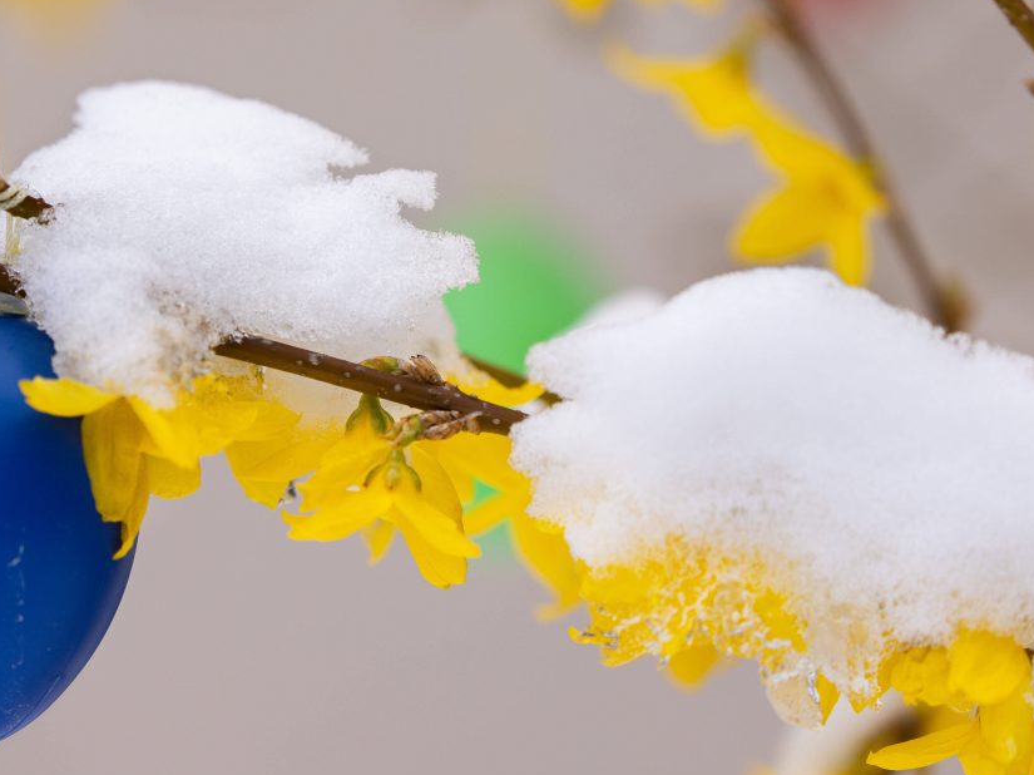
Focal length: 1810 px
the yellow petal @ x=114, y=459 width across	8 mm
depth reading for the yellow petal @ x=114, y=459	245 mm
